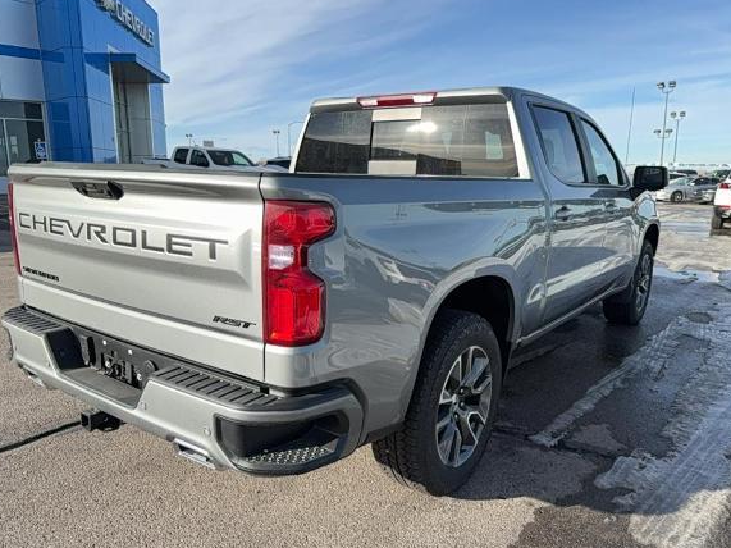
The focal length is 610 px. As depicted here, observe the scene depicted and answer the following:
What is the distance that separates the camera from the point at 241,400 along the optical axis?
2103mm

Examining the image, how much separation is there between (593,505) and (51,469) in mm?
2745

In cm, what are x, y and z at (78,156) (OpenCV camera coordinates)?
(-1196, -488, 2521)

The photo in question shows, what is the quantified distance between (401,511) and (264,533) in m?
0.65

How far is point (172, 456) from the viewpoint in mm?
3298

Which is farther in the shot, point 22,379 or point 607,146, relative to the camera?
point 607,146

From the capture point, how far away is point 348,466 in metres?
3.29

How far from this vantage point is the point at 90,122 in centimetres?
2494

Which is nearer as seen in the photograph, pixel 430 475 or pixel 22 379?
pixel 430 475

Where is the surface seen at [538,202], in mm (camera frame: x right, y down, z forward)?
(993, -408, 3543)

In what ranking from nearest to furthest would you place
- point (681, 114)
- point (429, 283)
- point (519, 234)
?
point (429, 283), point (519, 234), point (681, 114)

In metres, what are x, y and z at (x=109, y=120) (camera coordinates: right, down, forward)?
(-11.42, -6.82, 27.03)

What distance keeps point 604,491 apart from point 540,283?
3.99 ft

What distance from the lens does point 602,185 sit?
4765 millimetres

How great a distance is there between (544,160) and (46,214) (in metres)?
2.82

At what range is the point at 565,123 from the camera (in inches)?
173

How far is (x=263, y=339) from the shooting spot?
2.11 m

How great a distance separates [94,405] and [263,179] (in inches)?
53.3

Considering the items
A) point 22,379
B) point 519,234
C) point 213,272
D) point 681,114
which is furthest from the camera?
point 681,114

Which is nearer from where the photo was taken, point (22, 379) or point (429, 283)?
point (429, 283)

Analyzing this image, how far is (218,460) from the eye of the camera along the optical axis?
2.17m

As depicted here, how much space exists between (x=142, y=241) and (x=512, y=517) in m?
2.07

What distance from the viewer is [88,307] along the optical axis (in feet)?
9.02
